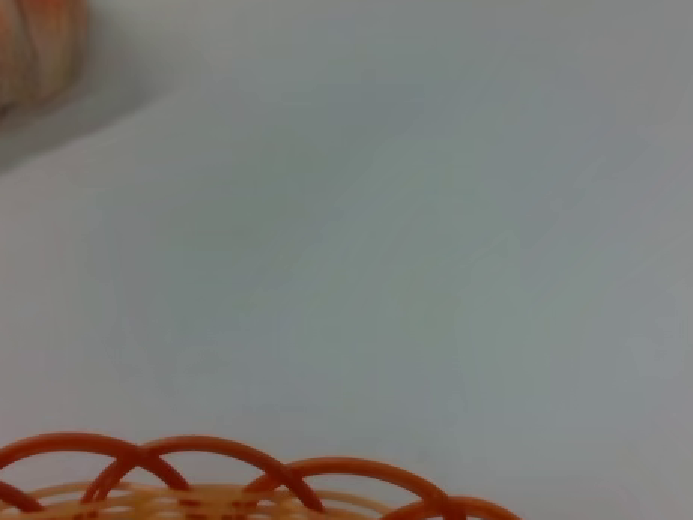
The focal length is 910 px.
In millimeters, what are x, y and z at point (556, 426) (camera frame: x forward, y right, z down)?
(242, 56, 44)

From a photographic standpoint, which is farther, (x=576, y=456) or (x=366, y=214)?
(x=366, y=214)

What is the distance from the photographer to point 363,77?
308 mm

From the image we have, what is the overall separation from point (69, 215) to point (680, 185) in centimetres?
18.7

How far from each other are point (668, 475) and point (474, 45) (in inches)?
6.24

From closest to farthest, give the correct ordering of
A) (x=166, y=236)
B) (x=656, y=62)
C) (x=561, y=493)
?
(x=561, y=493) → (x=166, y=236) → (x=656, y=62)

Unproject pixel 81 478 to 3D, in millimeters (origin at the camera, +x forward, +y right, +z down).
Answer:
(225, -66, 54)

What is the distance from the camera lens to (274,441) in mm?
235

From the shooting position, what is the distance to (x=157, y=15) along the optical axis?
31.8 centimetres

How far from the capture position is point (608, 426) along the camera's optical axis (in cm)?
24.3

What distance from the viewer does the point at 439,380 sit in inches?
9.77

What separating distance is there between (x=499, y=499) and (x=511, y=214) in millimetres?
91

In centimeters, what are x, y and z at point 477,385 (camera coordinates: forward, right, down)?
(24.8, 3.6, 3.4)

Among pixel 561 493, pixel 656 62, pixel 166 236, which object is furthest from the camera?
pixel 656 62

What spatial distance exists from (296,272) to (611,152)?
110mm

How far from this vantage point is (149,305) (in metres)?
0.255

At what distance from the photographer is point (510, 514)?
0.735 ft

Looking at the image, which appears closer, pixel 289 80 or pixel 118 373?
pixel 118 373

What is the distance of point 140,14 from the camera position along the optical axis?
31.7 cm

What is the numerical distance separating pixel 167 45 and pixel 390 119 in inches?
3.15

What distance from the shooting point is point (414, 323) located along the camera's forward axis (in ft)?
0.844

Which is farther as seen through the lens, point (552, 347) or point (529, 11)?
point (529, 11)

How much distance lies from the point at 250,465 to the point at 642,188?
150 millimetres
